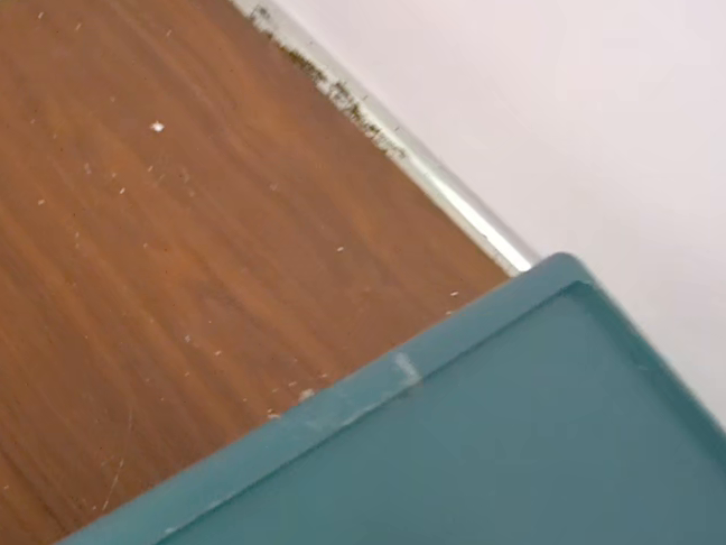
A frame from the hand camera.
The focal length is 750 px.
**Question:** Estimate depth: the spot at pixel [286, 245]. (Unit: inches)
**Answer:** approximately 22.7 in

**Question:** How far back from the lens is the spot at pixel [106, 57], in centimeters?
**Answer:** approximately 62.7 cm

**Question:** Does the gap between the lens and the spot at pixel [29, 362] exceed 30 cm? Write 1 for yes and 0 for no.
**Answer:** 1

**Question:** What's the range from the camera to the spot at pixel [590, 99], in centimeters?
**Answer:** approximately 50.4 cm

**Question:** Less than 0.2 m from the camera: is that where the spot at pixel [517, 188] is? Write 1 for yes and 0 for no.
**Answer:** 0

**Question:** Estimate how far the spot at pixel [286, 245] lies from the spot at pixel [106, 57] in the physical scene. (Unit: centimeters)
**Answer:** approximately 22.2 cm

